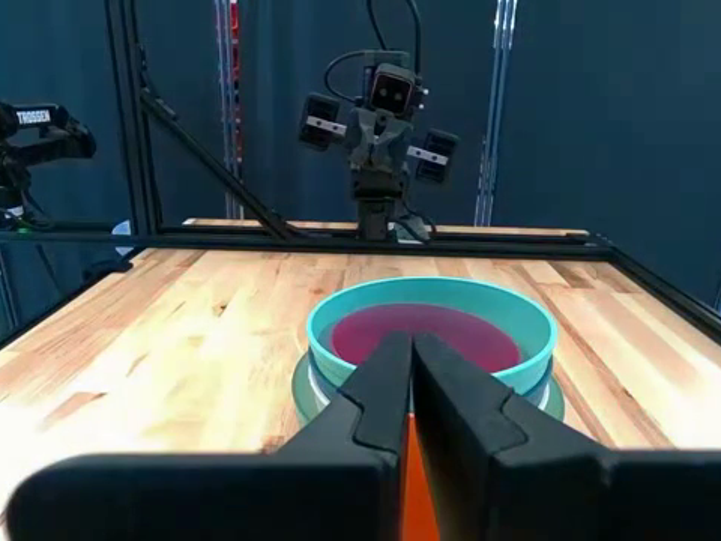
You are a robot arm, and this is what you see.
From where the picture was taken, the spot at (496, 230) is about 3 ft away.
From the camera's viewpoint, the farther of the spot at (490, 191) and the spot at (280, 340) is the spot at (490, 191).
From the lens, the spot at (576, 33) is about 4 ft away.
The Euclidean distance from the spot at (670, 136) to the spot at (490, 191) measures 2 ft.
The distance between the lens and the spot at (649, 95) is 4 ft.
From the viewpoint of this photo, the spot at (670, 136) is 5 ft away.
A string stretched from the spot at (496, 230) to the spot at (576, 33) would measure 3 ft.
